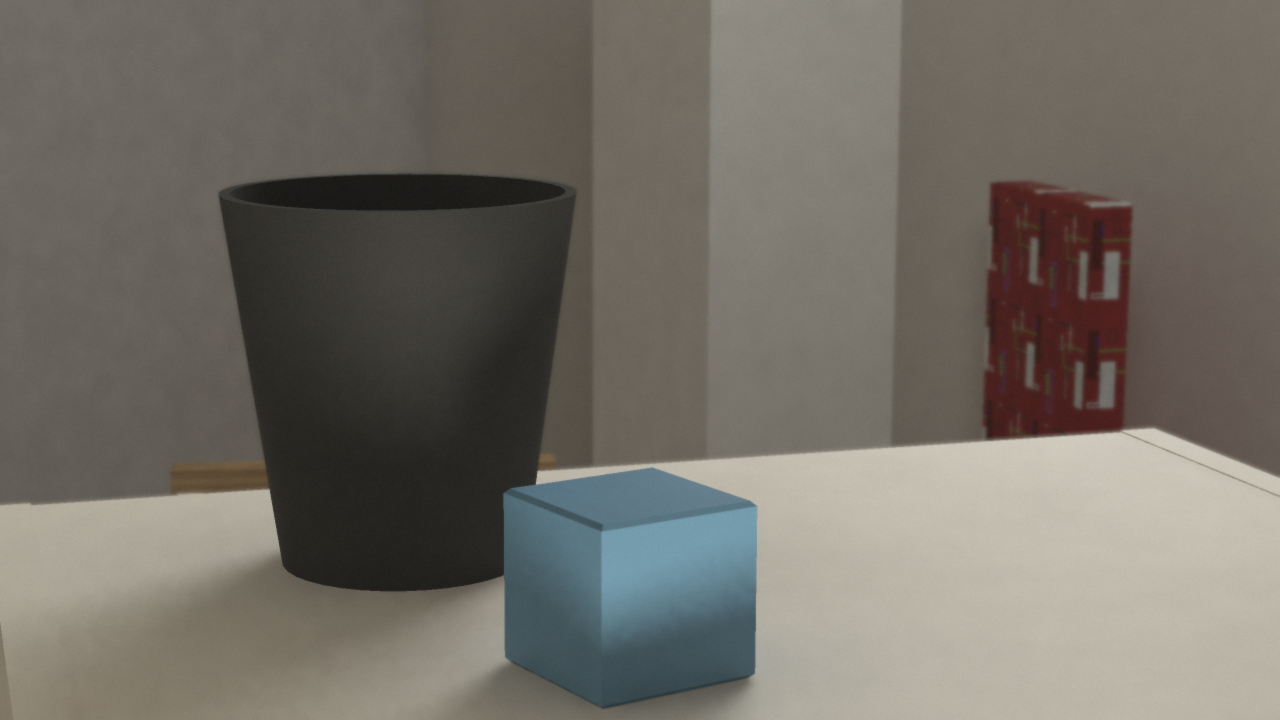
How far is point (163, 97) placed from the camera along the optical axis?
13.581 feet

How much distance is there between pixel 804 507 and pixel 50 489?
354.8cm

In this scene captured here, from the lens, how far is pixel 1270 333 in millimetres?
3658

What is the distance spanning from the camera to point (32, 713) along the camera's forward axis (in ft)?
1.585

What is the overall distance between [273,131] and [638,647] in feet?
13.016

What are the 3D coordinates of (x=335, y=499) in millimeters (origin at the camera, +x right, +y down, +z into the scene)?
(-76, 35, 571)

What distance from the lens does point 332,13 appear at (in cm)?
445.3

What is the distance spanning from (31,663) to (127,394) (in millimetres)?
3719

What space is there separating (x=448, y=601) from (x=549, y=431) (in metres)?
4.047

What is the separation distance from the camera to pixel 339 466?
1.862 ft

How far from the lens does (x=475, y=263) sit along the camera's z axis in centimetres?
55.5

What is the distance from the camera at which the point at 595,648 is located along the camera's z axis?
487 millimetres

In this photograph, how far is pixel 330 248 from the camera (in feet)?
1.802

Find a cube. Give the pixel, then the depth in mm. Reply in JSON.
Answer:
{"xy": [630, 585], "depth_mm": 486}

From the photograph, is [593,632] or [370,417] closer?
[593,632]

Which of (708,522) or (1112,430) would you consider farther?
(1112,430)

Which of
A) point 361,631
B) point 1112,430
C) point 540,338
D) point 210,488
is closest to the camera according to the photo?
point 361,631

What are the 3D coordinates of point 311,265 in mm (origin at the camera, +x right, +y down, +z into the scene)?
(-79, -23, 553)
